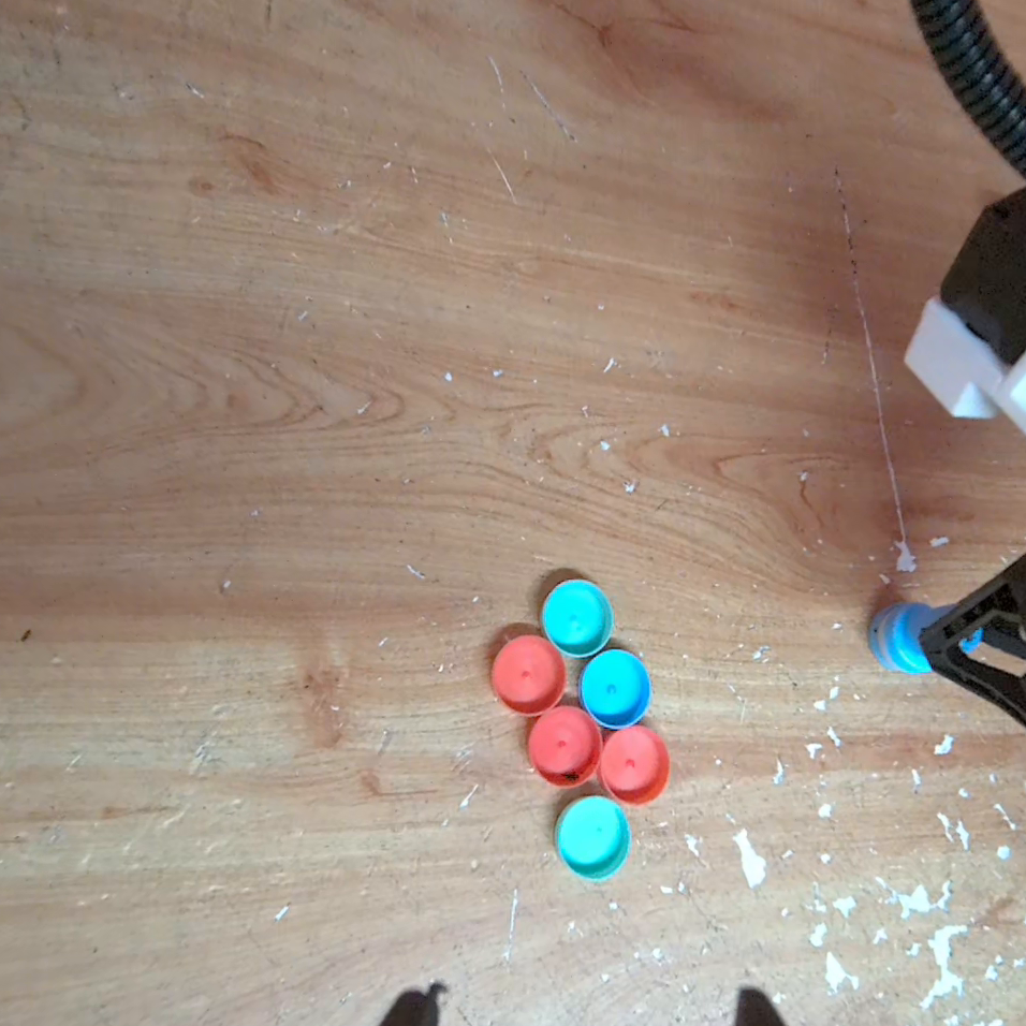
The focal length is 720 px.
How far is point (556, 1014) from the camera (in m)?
0.247
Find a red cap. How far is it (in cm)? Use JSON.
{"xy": [561, 734], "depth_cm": 25.7}
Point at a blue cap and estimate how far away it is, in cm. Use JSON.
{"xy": [612, 680], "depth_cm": 26.5}
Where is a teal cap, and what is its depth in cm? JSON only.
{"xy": [590, 823], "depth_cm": 25.5}
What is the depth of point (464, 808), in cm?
24.8
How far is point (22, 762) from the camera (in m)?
0.215
